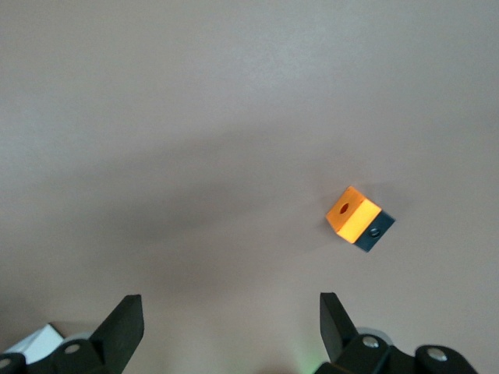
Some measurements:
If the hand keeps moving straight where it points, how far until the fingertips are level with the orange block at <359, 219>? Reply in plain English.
The axial distance from the jaws to the orange block at <359, 219> is 30.8 cm.
